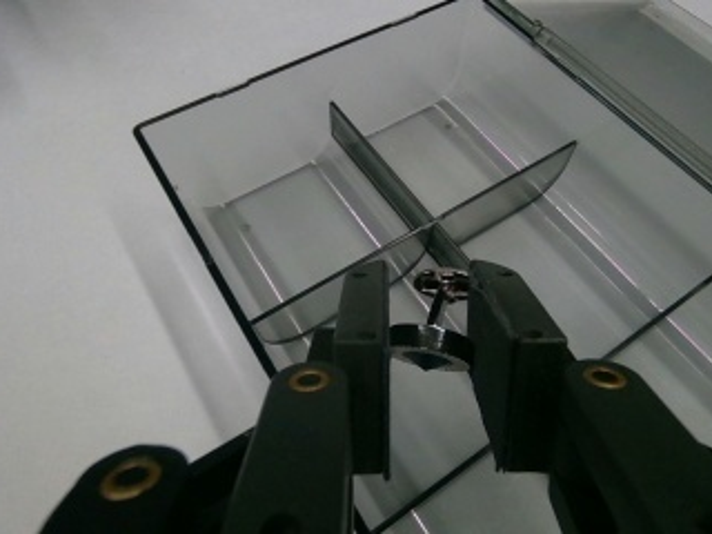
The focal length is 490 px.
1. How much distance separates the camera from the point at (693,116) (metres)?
0.194 m
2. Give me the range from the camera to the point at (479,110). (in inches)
7.6 in
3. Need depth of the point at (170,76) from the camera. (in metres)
0.213 m
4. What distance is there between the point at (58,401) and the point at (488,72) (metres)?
0.184 m
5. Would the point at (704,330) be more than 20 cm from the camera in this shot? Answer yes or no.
No
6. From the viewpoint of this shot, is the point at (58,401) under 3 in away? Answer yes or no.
No
